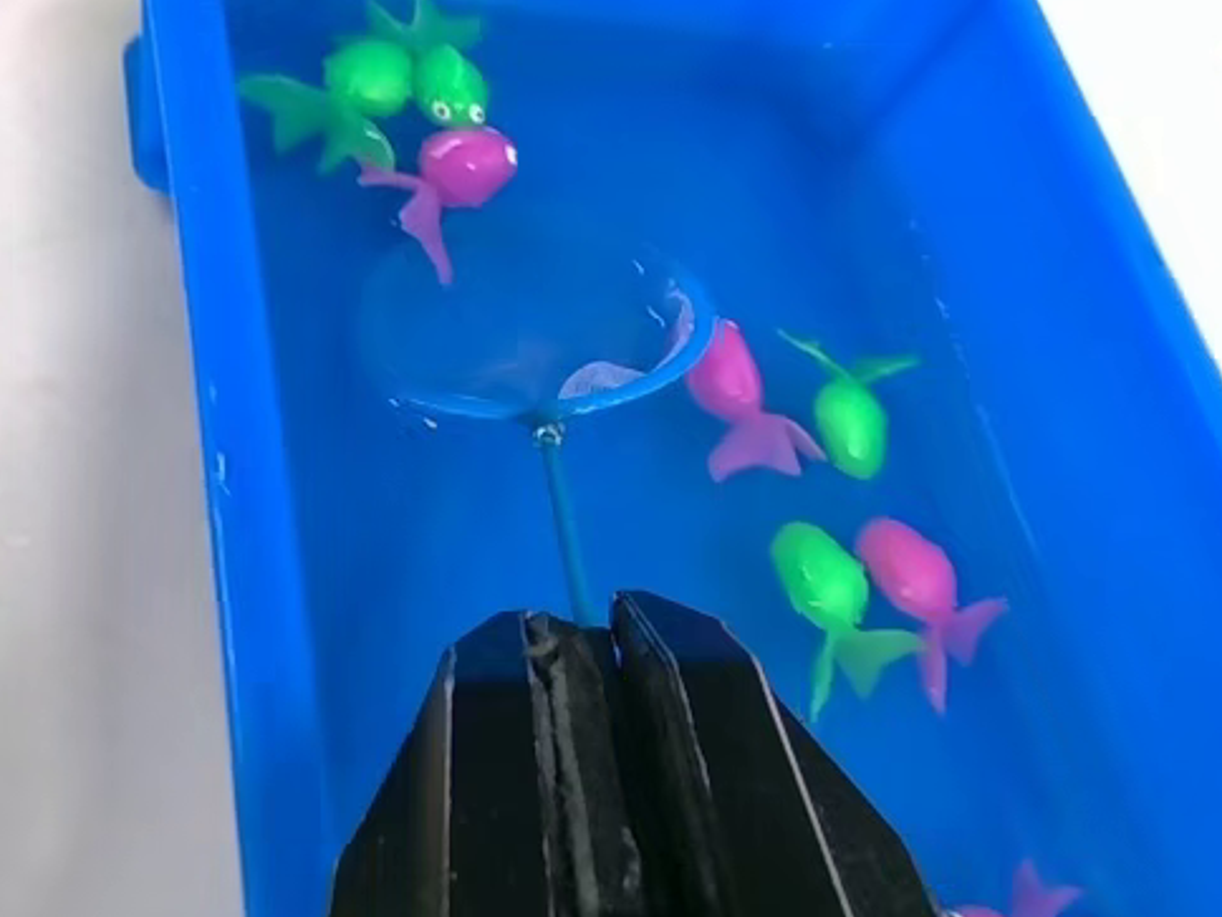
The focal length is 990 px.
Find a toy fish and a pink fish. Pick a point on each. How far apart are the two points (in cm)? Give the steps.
Toy fish: pixel (829, 592), depth: about 19.5 cm
Pink fish: pixel (463, 162), depth: about 19.7 cm
Gap across the image: about 11.2 cm
Depth gap = 19.7 - 19.5 = 0.2 cm
Straight-line distance = sqrt(gap across the image^2 + depth gap^2) = sqrt(11.2^2 + 0.2^2) = 11.2 cm
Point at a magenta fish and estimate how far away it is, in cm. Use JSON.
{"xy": [761, 440], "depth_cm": 21.4}
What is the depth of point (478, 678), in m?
0.074
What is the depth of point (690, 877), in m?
0.060
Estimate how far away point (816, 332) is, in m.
0.231
